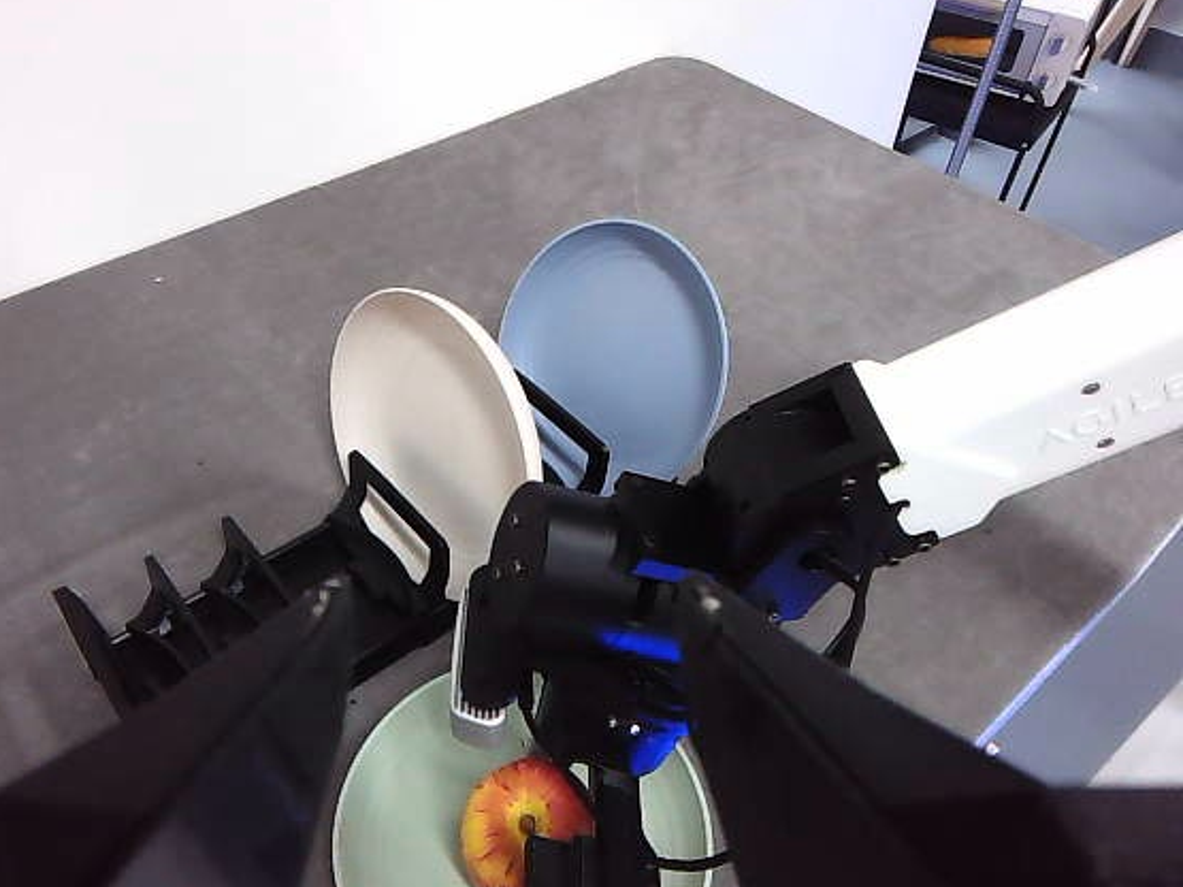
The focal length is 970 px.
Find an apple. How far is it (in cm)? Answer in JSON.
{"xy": [527, 796], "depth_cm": 47.5}
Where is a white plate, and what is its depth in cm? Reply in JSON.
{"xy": [427, 399], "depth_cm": 62.0}
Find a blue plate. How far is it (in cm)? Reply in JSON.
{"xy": [612, 325], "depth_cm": 68.8}
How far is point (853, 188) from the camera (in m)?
1.013
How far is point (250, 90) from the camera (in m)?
0.895
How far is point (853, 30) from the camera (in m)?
1.451
